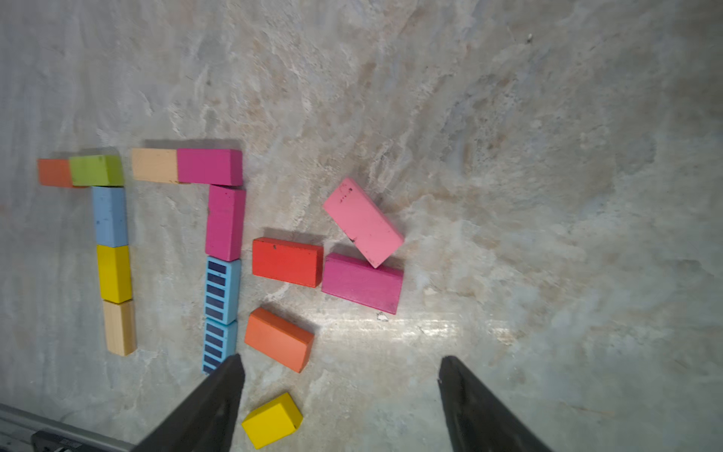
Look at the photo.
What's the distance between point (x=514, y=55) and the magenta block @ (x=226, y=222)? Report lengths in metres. Estimated: 0.244 meters.
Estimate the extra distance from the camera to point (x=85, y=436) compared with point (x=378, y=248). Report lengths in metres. Around 0.179 meters deeper.
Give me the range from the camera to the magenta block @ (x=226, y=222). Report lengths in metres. That's 0.226 meters.
